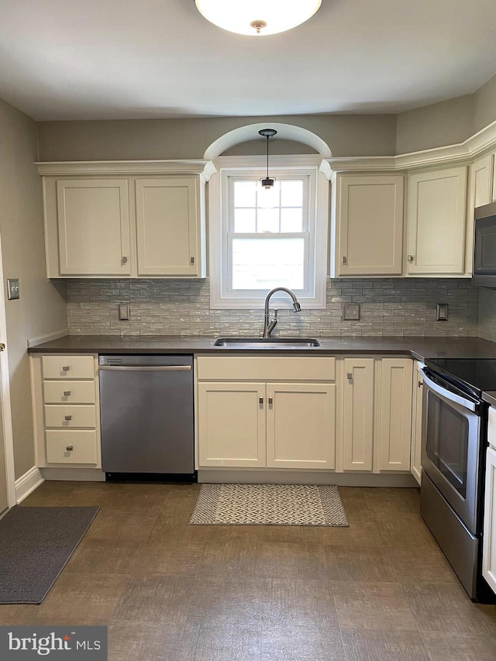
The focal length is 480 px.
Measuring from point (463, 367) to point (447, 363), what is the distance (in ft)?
0.40

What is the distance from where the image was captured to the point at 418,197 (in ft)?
10.3

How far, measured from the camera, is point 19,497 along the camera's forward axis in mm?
2922

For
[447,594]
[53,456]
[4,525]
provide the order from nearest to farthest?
[447,594]
[4,525]
[53,456]

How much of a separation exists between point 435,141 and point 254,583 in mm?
2730

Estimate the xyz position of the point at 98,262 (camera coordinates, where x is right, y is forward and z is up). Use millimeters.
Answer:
(-1035, 3334, 471)

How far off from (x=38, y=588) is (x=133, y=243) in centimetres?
210

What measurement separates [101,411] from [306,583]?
165cm

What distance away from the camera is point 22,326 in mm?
3010

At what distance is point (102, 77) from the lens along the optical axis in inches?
103

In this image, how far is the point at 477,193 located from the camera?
112 inches

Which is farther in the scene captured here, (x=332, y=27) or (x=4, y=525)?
(x=4, y=525)

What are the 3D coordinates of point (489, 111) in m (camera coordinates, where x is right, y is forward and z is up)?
(1.35, 2.69, 1.22)

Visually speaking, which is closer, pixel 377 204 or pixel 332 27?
pixel 332 27

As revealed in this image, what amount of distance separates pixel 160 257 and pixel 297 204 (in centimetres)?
112

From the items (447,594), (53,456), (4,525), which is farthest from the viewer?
(53,456)

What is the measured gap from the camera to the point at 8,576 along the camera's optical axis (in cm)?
218

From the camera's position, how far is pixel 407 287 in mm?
3516

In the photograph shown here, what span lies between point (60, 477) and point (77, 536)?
2.64ft

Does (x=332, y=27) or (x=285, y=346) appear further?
(x=285, y=346)

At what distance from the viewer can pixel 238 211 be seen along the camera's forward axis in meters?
3.66

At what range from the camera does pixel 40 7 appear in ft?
6.29

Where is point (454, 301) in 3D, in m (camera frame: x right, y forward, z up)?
(1.49, 3.47, 0.21)
